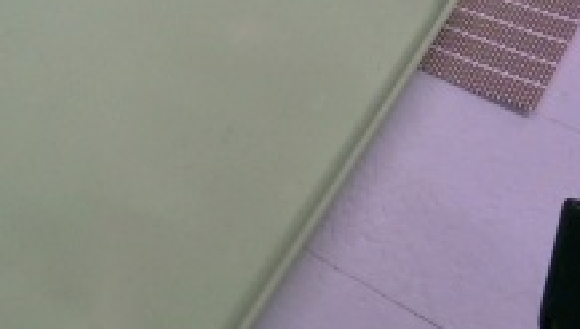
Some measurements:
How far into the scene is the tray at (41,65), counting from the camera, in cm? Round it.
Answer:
approx. 23 centimeters
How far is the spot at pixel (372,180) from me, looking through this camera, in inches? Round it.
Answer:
approx. 8 inches
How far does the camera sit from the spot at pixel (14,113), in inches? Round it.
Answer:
approx. 8 inches
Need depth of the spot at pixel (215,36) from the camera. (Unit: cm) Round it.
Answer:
approx. 24 centimeters
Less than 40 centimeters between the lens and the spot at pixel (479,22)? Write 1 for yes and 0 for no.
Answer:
1
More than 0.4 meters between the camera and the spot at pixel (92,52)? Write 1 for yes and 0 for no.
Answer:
0
